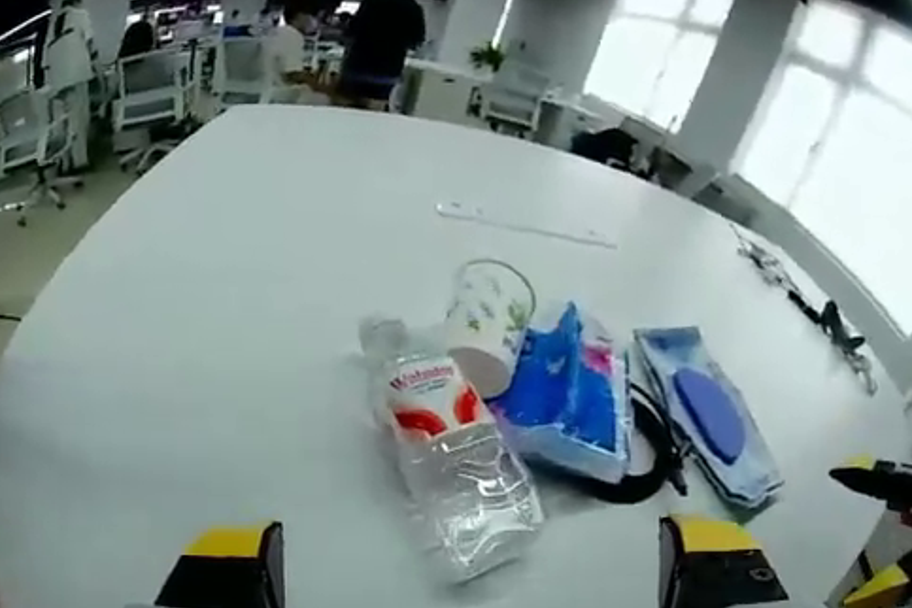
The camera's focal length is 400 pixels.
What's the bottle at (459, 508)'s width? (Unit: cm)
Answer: Looks like 5.2 centimetres.
